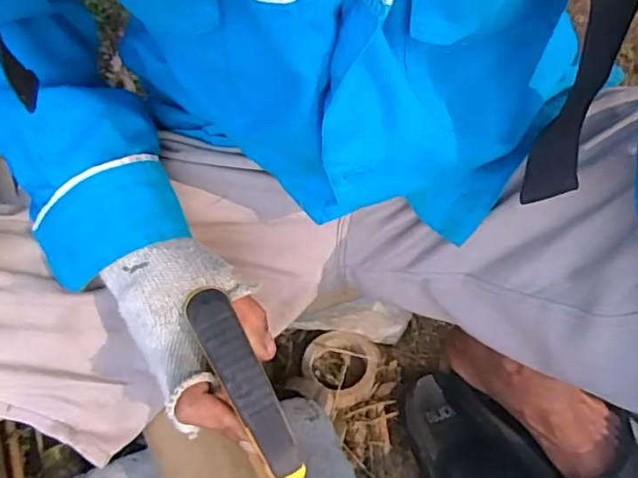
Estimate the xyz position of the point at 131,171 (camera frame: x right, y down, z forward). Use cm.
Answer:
(-12.1, -4.4, 38.8)

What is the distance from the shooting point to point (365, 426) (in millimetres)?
639

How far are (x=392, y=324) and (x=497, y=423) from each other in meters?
0.142

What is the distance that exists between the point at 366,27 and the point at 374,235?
0.264m

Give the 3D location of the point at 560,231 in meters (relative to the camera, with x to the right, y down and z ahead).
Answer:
(0.165, -0.005, 0.423)

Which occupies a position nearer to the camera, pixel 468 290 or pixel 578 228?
pixel 578 228

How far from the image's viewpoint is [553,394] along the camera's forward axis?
1.854 feet

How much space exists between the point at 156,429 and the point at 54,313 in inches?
5.52

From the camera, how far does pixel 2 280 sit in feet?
1.335

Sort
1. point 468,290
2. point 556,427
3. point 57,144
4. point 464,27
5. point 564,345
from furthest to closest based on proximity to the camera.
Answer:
point 556,427 > point 468,290 > point 564,345 > point 57,144 > point 464,27

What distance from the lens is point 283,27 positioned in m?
0.222

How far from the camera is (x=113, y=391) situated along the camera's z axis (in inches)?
17.39

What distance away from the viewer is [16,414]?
16.39 inches

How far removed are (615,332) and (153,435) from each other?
0.354 m

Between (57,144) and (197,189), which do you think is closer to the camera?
(57,144)

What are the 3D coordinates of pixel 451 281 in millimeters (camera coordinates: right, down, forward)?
(103, 33, 476)

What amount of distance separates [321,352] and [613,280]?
14.17 inches

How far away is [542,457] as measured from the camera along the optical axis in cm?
60.4

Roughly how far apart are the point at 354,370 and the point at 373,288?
0.690 ft

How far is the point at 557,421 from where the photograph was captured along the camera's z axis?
0.573m

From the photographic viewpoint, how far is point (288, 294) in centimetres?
48.5

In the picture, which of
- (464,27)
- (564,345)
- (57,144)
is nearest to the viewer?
(464,27)

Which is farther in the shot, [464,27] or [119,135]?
[119,135]
